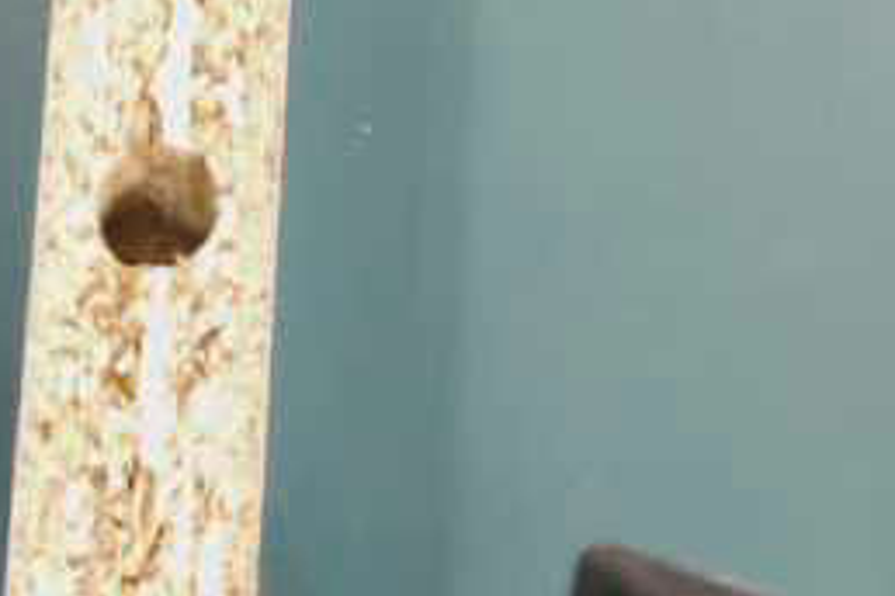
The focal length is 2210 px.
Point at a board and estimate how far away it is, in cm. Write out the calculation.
Position in the image: (161, 407)
Edge pixels: (33, 254), (275, 270)
Size in the image = sqrt((275 - 33)^2 + (270 - 254)^2) = 243 px
True size: about 1.5 cm
Distance = focal length * true size / size in the image = 2210 * 1.5 / 243 = 13.6 cm
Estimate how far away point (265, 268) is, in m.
0.137
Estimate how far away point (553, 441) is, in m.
0.188
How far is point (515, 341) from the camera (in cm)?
19.0
